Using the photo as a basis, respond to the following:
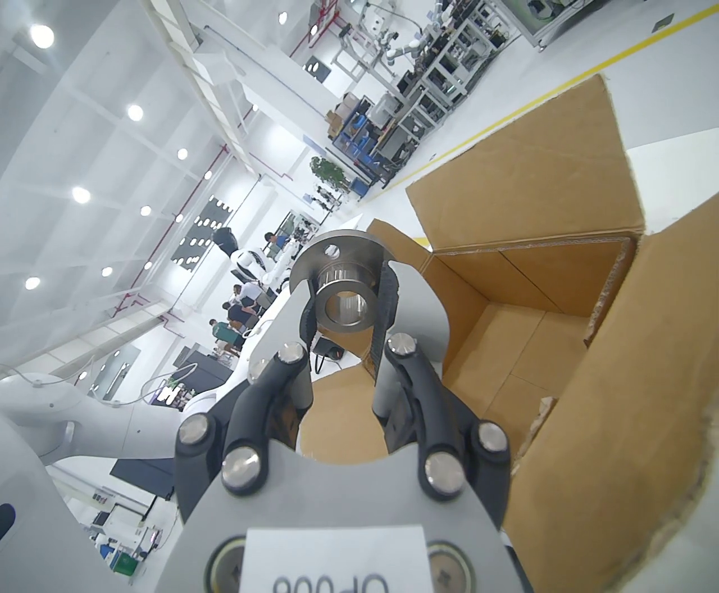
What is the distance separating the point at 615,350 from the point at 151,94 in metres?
7.688

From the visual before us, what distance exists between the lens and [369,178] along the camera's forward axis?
5.986 metres

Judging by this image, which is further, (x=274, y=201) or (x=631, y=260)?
(x=274, y=201)

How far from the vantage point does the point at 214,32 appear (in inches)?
200.10

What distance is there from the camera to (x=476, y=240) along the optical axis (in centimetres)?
35.8

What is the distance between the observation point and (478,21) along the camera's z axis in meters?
3.854

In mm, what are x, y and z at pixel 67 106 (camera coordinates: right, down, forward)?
(-4287, -2840, 3773)

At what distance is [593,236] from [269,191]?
8429mm

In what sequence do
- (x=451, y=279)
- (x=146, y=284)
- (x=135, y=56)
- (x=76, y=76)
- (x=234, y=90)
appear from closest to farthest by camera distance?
(x=451, y=279) < (x=76, y=76) < (x=135, y=56) < (x=234, y=90) < (x=146, y=284)

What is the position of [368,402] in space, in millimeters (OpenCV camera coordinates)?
(28, 145, 346)

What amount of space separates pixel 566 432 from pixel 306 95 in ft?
23.402

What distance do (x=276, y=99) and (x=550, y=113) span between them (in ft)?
23.008

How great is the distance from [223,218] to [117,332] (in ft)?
13.372

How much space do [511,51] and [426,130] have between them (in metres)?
1.769

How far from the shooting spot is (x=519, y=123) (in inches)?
8.87

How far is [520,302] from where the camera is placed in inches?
16.56

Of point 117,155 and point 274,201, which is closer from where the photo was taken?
point 117,155

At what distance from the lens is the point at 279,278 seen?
2.217 meters

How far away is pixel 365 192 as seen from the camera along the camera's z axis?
254.88 inches

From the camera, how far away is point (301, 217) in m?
7.812

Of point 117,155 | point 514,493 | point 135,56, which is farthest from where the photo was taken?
point 117,155

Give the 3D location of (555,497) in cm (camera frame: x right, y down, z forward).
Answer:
(10.7, 10.6, 12.7)

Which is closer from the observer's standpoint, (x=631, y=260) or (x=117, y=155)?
(x=631, y=260)
